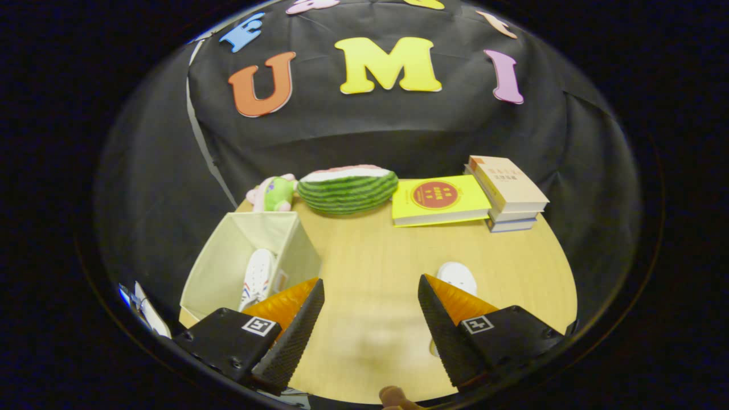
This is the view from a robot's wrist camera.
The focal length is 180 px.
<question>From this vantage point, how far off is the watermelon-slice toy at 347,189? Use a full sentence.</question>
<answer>From the lens, the watermelon-slice toy at 347,189 is about 0.459 metres away.</answer>
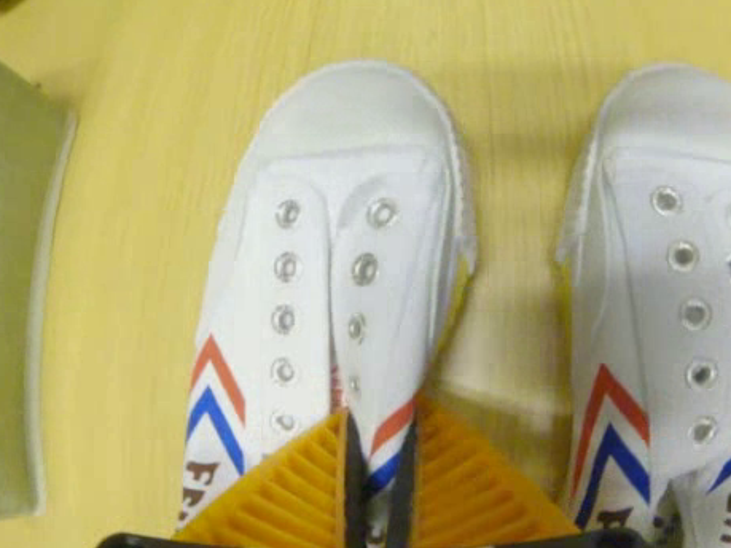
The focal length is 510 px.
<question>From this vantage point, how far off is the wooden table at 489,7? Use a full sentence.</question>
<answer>From the lens, the wooden table at 489,7 is about 0.203 metres away.</answer>
